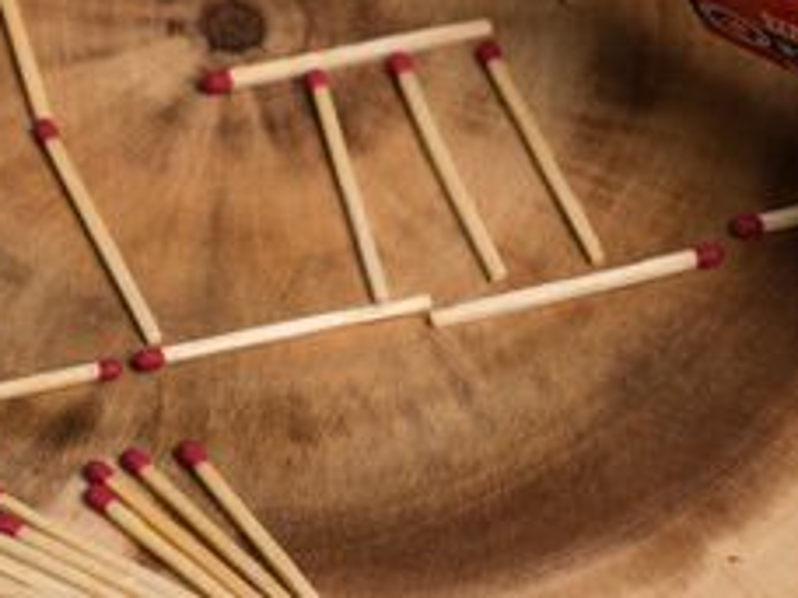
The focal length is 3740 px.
the matchstick at [278, 333] long side	4 centimetres
depth to the matchstick at [278, 333]	53 centimetres
